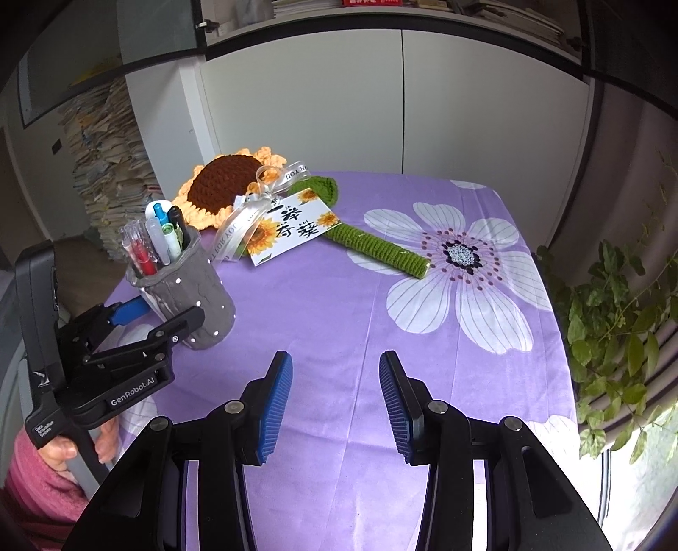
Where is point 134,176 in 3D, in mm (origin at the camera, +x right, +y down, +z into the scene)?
(-843, -471, 767)

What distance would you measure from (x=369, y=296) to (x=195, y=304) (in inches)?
6.43

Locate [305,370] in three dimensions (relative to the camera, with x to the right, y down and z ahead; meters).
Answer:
(-0.026, 0.067, 0.210)

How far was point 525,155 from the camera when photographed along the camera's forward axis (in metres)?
0.49

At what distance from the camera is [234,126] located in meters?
0.59

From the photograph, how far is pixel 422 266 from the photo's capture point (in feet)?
0.83

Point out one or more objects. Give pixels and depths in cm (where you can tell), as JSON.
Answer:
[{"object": "crocheted sunflower", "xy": [224, 187], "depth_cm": 33.4}, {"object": "holder", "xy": [201, 301], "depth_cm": 19.7}, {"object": "green stem", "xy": [381, 250], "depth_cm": 27.3}, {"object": "plant", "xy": [614, 318]}]

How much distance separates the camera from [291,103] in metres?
0.53

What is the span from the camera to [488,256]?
0.928ft

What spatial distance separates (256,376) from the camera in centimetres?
20.8

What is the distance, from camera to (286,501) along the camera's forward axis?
0.451 feet

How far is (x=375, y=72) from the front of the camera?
44.0 centimetres

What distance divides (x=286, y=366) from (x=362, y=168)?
2.144ft

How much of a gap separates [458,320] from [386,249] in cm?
10.4

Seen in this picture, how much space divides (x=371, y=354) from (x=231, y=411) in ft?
0.51

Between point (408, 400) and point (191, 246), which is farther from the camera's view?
point (191, 246)

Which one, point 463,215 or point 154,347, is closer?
point 154,347

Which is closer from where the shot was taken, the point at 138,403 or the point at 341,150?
the point at 138,403
